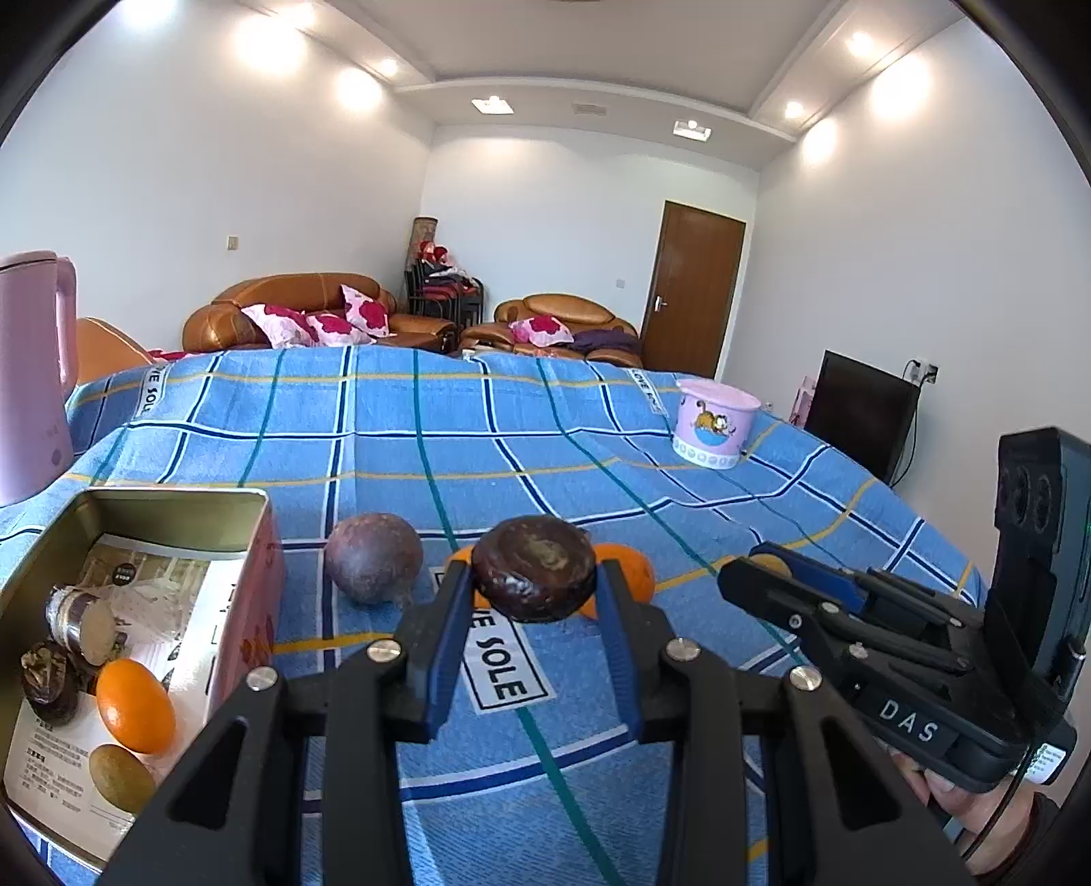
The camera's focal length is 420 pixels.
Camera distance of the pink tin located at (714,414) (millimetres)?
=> 424 mm
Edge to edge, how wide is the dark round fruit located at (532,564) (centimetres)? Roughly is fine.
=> 4 cm
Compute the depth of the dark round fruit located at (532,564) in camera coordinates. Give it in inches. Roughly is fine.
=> 5 in
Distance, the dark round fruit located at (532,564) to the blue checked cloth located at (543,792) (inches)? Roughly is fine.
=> 4 in
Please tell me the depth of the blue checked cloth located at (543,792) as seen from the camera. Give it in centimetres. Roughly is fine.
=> 12 cm
